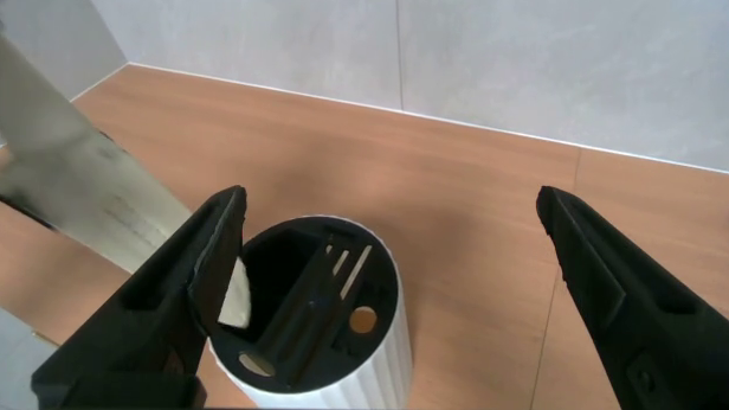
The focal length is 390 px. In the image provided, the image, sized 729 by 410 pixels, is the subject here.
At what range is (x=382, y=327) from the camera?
287mm

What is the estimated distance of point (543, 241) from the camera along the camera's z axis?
49.3 centimetres

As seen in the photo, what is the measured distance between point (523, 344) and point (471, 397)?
8.1cm

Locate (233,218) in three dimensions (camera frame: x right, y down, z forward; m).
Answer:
(-0.039, 0.004, 0.115)

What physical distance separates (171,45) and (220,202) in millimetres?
921

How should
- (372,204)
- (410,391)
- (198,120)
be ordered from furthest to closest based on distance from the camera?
(198,120), (372,204), (410,391)

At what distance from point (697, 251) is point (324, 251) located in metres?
0.449

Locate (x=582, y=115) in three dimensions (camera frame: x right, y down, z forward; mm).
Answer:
(311, -128, 551)

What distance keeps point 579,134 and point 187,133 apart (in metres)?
0.687

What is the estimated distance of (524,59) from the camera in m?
0.530

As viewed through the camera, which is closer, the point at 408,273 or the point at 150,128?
the point at 408,273

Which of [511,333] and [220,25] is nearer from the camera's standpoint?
[511,333]

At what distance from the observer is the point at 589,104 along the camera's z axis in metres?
0.535

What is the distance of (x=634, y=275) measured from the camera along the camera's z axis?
0.087 meters

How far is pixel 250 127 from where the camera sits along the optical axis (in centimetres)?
73.6

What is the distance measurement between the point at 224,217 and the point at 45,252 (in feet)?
2.182

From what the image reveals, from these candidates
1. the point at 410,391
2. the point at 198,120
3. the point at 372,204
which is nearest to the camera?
the point at 410,391

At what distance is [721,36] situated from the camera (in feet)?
1.361

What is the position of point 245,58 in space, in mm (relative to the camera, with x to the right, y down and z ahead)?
(-243, -298, 784)

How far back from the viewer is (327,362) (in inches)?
10.79

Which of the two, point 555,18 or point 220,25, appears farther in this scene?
point 220,25

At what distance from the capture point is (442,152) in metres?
0.624

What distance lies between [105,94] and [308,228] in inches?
33.29
